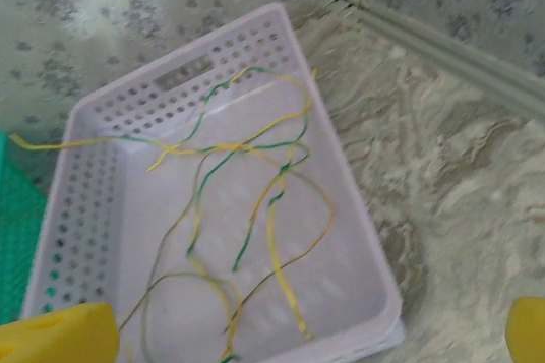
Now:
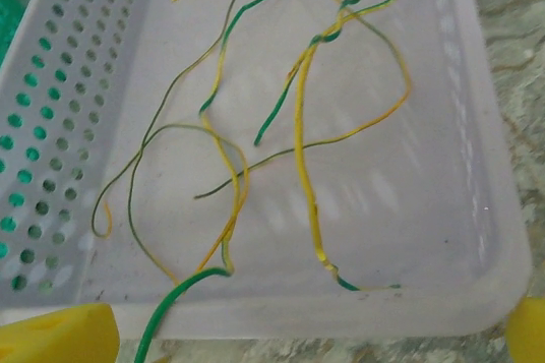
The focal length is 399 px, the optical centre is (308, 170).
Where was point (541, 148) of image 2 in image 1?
[383, 197]
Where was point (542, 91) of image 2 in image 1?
[377, 167]
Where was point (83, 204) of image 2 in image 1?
hidden
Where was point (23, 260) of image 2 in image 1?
out of view
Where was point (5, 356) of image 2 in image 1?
on the gripper
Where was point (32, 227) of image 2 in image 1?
out of view
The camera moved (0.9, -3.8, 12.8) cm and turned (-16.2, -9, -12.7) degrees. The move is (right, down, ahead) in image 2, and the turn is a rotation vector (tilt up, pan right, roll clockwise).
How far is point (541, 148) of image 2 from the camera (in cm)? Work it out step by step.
Same point in image 1: (383, 197)
Lens distortion: small
Corrected for the turn = (383, 197) rotated by (16.2, 9, 12.7) degrees = (457, 107)
Shift in x = 457 - 541 = -84 px
Pixels from centre = 457 - 308 = 149 px
Depth = (focal length * move right - pixels from centre * move ahead) / shift = (399 * 0.9 - 149 * 12.8) / (-84) = (359.1 - 1907.2) / (-84) = -1548.1 / (-84) = 18.4 cm
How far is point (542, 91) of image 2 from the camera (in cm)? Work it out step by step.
Same point in image 1: (377, 167)
Lens distortion: small
Corrected for the turn = (377, 167) rotated by (16.2, 9, 12.7) degrees = (460, 73)
Shift in x = 460 - 542 = -82 px
Pixels from centre = 460 - 308 = 152 px
Depth = (focal length * move right - pixels from centre * move ahead) / shift = (399 * 0.9 - 152 * 12.8) / (-82) = (359.1 - 1945.6) / (-82) = -1586.5 / (-82) = 19.3 cm
